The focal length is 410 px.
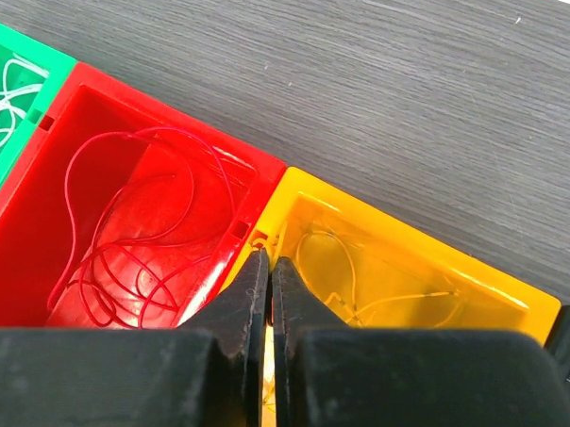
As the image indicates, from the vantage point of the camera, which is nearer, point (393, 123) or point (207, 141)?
point (207, 141)

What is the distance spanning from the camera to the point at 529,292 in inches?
6.10

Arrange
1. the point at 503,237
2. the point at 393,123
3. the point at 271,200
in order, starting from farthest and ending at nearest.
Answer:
the point at 393,123
the point at 503,237
the point at 271,200

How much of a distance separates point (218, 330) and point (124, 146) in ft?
0.652

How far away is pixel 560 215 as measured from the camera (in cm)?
23.2

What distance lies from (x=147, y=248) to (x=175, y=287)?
32 mm

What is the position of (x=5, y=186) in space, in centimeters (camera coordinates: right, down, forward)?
(-13.6, -1.3, 19.4)

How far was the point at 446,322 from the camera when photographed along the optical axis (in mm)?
226

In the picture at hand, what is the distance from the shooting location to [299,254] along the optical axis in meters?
0.243

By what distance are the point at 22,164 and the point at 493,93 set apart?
10.42 inches

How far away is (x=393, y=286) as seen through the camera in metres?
0.235

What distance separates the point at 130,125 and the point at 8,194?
0.221ft

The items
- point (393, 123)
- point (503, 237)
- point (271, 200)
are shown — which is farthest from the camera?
point (393, 123)

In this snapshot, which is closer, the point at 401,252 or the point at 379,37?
the point at 401,252

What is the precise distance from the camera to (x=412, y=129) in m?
0.253

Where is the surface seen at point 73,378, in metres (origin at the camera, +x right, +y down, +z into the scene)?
(-0.017, 0.013, 0.032)

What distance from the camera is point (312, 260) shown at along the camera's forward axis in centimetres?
24.3

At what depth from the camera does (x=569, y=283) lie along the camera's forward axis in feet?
0.739

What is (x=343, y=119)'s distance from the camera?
0.260 meters

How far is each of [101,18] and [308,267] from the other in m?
0.239

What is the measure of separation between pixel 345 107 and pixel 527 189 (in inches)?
4.61

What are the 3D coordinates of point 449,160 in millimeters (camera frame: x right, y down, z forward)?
(99, -32, 246)

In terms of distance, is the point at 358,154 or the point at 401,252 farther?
the point at 358,154
